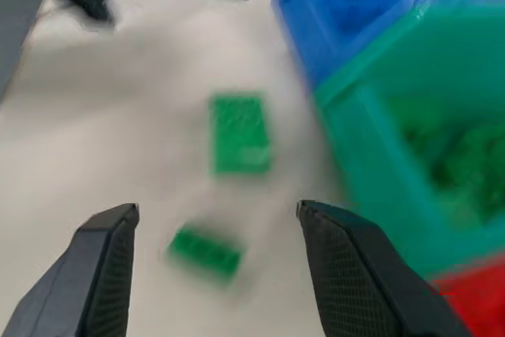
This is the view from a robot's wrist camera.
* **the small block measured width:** 15 millimetres
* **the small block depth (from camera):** 176 millimetres
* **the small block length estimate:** 32 millimetres
